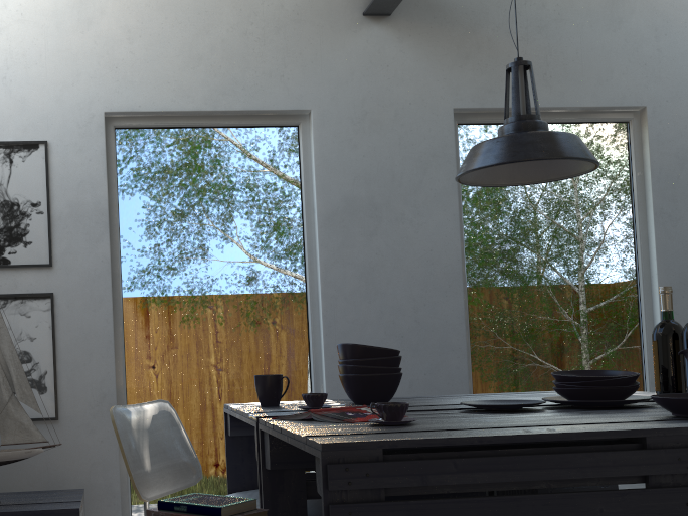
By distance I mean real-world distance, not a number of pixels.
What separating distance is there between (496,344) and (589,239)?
2.34 ft

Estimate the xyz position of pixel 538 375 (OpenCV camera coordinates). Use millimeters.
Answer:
(931, 582, 4501)

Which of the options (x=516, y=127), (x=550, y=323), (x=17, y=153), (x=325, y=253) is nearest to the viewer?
(x=516, y=127)

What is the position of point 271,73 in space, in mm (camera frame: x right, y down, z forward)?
(-340, -870, 4251)

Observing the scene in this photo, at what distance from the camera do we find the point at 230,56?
166 inches

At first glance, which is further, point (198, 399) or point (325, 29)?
point (325, 29)

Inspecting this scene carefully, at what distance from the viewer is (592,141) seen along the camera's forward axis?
4.71m

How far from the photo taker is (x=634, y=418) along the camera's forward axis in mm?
2234

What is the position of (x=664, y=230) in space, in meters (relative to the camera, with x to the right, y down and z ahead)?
(1.54, -0.12, 4.67)

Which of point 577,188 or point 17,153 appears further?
point 577,188

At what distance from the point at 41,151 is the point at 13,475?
4.88 feet

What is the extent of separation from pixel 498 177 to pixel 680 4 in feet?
7.34

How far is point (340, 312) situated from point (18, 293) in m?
1.50

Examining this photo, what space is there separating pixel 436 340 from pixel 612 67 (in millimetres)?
1623

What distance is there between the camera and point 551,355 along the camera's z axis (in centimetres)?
453

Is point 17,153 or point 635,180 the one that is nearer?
point 17,153

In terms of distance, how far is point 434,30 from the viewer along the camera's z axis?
448 centimetres

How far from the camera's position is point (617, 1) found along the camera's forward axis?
474cm

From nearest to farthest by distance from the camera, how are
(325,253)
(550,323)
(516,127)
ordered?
(516,127) → (325,253) → (550,323)

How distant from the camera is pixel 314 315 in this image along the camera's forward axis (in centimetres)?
423

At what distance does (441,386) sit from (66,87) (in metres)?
2.24

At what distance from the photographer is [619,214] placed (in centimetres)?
470

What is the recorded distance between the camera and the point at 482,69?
4.52 meters
